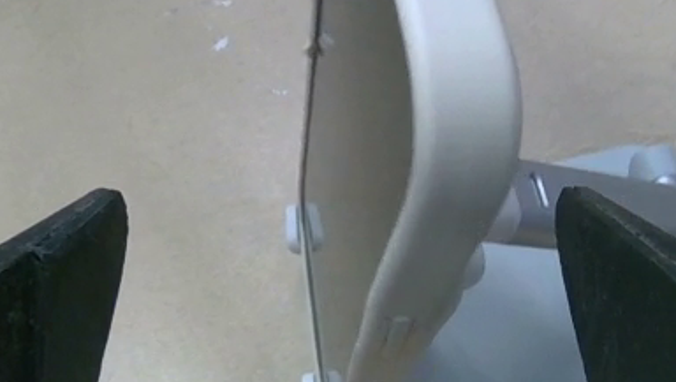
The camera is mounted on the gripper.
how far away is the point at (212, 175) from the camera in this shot 28 cm from the camera.
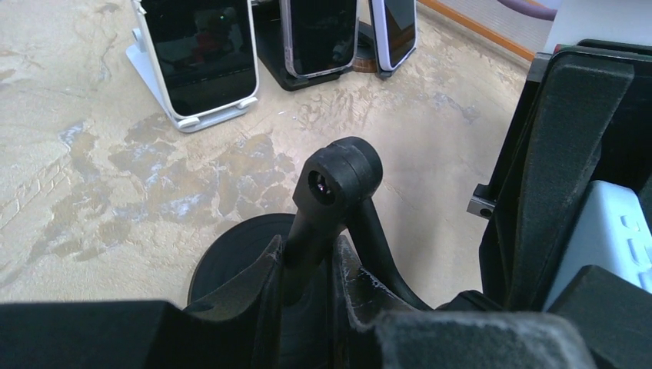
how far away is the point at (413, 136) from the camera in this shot 33 cm from the camera.
